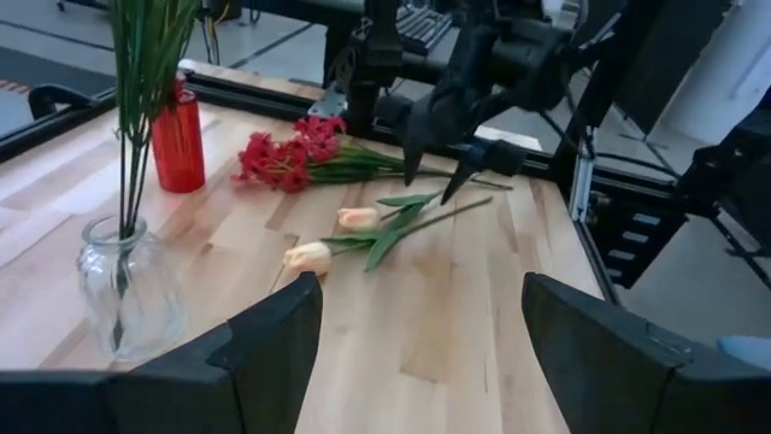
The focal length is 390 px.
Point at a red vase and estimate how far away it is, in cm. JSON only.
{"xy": [177, 145], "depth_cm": 44.2}
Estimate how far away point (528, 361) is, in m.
0.366
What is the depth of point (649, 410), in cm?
6.2
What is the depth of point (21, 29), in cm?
287.7
